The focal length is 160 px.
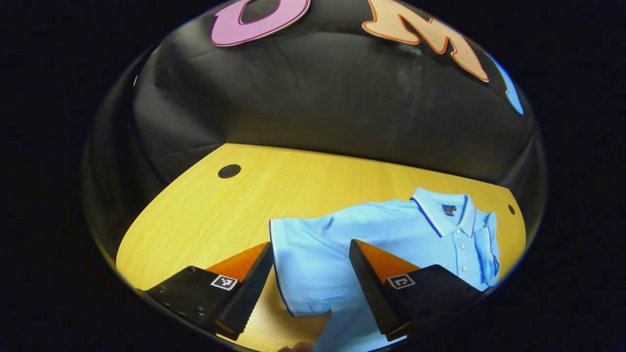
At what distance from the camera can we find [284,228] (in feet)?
0.595

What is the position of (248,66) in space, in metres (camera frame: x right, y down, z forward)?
(-0.129, -0.254, 0.215)

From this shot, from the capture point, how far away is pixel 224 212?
0.692 feet

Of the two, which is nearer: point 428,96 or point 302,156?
point 428,96

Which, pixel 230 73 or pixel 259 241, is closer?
pixel 259 241

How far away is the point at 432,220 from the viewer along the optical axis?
185 millimetres

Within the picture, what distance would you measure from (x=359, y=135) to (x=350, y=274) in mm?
276

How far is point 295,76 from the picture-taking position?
8.93 inches

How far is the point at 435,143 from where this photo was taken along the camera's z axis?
0.257m

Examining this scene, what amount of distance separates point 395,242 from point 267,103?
354 millimetres

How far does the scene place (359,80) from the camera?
0.214m

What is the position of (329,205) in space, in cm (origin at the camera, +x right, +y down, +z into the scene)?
(2.5, 4.5, 22.9)

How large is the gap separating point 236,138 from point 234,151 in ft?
0.129

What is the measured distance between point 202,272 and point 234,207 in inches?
6.62

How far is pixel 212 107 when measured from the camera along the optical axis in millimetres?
298

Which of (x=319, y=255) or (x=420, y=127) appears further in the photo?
(x=420, y=127)

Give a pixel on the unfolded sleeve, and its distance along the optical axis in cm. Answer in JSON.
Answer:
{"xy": [303, 274], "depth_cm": 13.8}

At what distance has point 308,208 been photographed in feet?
0.734
